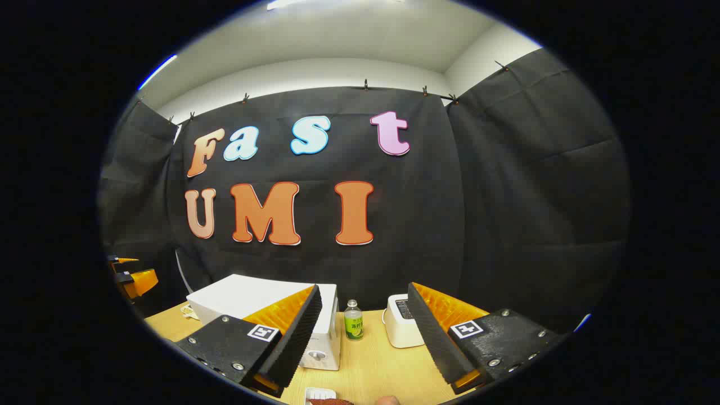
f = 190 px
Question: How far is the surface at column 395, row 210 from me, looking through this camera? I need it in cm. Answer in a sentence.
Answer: The depth at the surface at column 395, row 210 is 78.2 centimeters.

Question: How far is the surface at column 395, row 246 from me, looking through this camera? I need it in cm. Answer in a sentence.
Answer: The depth at the surface at column 395, row 246 is 77.2 centimeters.

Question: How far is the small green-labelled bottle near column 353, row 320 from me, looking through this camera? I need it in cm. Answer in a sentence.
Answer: The depth at the small green-labelled bottle near column 353, row 320 is 44.7 centimeters.

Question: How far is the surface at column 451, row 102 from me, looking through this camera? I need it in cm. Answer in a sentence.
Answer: The depth at the surface at column 451, row 102 is 84.8 centimeters.

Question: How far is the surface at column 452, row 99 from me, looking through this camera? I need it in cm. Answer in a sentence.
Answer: The depth at the surface at column 452, row 99 is 84.0 centimeters.

